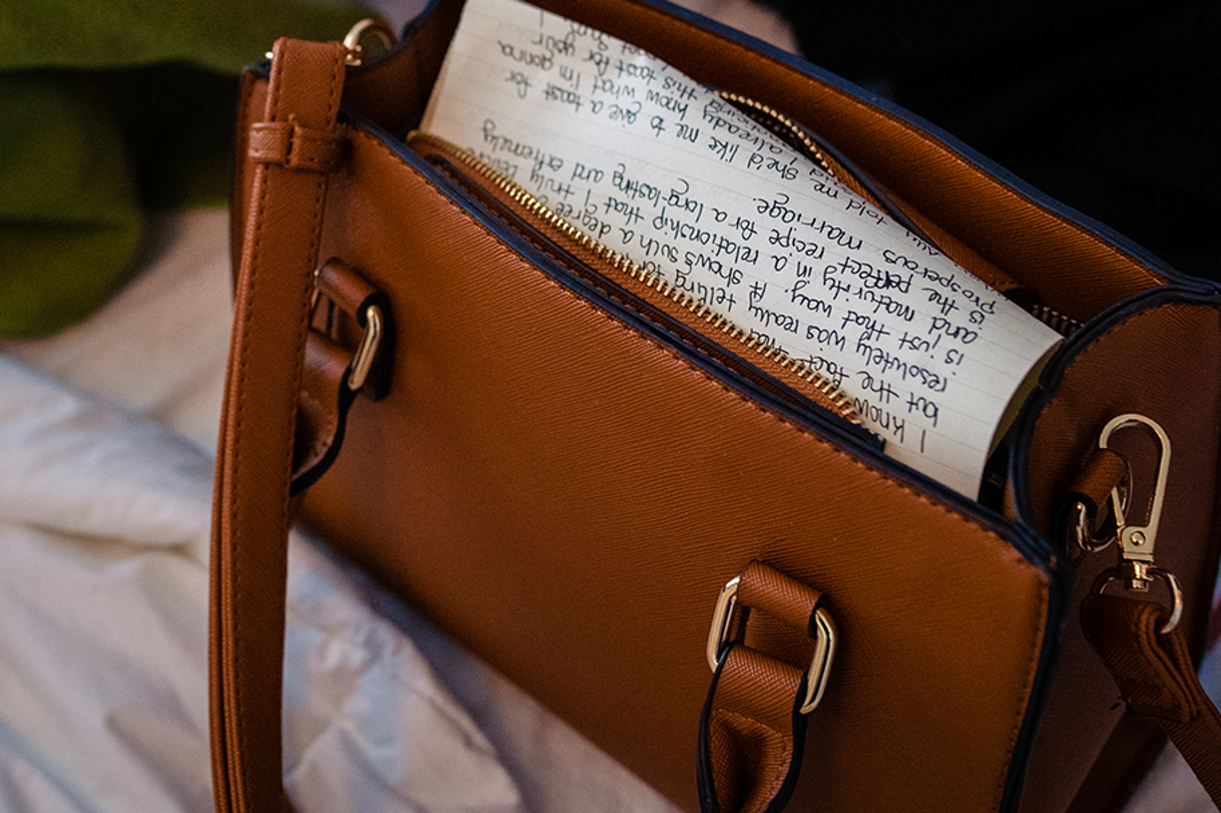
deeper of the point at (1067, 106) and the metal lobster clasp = point at (1067, 106)
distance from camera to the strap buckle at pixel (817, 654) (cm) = 31.7
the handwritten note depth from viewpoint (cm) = 35.3
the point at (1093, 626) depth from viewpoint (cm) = 32.8
